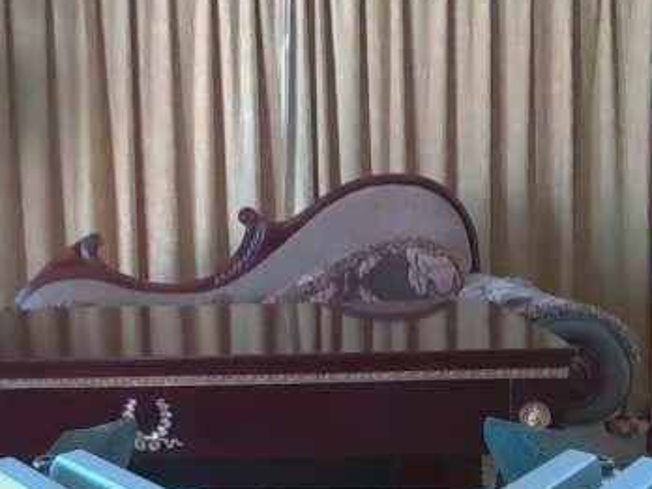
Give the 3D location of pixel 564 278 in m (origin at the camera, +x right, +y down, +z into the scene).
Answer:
(1.023, 0.147, 3.223)

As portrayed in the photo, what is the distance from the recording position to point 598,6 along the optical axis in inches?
126.64

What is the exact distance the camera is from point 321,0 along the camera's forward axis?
312.4 centimetres

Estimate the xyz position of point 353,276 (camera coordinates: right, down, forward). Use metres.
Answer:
(0.084, 0.103, 2.368)

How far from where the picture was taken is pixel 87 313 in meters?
1.338

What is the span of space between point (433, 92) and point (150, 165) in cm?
124.6

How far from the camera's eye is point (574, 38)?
320.8 cm

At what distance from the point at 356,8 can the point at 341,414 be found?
8.090 feet

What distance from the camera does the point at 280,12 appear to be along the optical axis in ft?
10.132

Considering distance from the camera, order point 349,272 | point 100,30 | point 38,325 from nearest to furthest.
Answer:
point 38,325, point 349,272, point 100,30

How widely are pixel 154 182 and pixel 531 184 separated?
1620mm

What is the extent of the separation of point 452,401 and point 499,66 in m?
2.463

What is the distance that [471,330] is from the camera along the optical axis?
3.787 ft

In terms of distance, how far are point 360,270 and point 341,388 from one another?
1369 millimetres

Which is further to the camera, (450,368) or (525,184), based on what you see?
(525,184)

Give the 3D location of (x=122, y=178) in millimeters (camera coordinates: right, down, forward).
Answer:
(-868, -280, 3087)

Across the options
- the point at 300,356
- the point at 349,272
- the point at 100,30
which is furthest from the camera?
the point at 100,30

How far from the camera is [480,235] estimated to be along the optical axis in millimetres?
3223

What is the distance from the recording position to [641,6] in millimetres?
3207

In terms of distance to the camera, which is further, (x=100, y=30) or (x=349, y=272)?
(x=100, y=30)

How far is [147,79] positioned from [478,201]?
1.507 meters

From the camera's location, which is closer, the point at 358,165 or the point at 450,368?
the point at 450,368

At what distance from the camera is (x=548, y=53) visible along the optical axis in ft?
10.561
